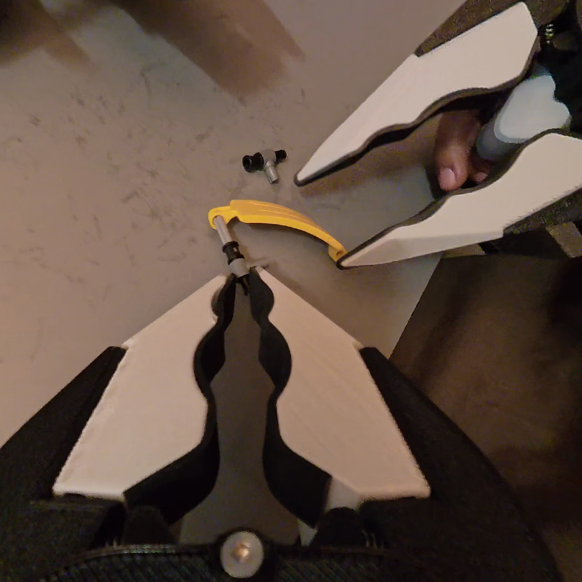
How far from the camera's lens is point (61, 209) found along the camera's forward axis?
0.139 metres

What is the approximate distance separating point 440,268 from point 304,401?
0.662 ft

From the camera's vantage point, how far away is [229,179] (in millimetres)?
183

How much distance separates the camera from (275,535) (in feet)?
0.473

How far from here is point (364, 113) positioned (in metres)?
0.166

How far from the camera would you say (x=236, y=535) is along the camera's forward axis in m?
0.054

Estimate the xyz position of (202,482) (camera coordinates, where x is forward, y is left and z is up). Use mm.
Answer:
(68, 17, -36)

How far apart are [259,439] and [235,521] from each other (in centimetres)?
3.1

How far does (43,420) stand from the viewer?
0.069m

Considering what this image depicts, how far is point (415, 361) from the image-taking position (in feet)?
0.696

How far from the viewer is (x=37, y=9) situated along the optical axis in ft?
0.516

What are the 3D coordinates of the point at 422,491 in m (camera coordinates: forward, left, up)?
(0.065, -0.022, -0.034)

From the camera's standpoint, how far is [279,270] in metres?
0.182

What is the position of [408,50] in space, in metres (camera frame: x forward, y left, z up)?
(0.292, -0.079, 0.169)
